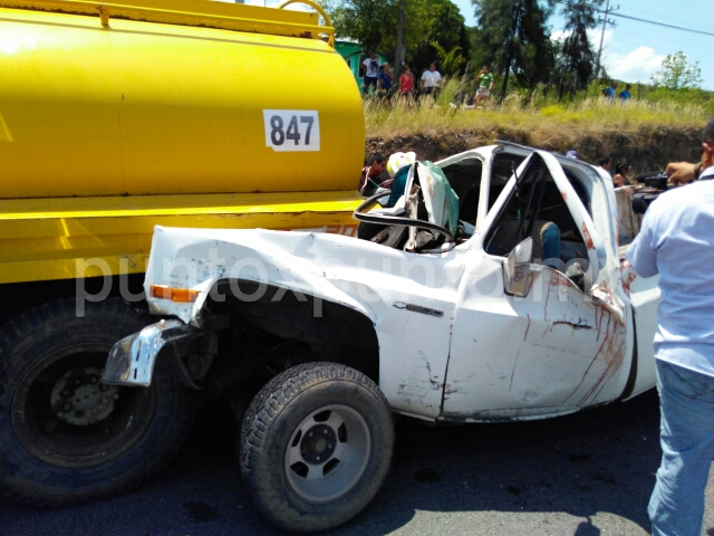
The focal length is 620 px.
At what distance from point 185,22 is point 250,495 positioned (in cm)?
289

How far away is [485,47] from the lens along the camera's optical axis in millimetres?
23766

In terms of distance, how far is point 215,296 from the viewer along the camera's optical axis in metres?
3.06

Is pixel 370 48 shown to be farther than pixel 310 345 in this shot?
Yes

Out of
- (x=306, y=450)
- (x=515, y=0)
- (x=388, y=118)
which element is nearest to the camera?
(x=306, y=450)

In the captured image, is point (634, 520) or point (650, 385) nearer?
point (634, 520)

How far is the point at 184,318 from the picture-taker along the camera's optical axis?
9.77 feet

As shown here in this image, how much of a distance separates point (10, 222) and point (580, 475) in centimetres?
353

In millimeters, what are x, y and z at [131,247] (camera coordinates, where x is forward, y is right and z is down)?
(3402, -1249, -114)

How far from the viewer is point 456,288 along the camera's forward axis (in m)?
3.27

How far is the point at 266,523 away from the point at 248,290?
121cm

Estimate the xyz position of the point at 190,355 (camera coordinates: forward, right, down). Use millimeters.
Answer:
(3381, -916, 481)

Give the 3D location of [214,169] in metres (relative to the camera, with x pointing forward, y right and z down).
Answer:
(3.72, -0.86, -0.60)

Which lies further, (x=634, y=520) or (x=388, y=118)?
(x=388, y=118)

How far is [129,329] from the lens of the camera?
338 cm

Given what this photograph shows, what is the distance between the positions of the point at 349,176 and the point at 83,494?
2.51m

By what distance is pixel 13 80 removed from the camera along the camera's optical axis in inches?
124

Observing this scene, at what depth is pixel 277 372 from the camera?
361 cm

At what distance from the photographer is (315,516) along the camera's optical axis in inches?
120

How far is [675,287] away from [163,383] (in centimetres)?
256

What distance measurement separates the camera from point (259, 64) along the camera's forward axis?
3955 millimetres

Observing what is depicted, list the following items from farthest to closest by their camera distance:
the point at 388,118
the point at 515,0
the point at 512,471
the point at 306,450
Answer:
the point at 515,0, the point at 388,118, the point at 512,471, the point at 306,450

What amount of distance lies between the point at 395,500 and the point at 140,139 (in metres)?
2.49
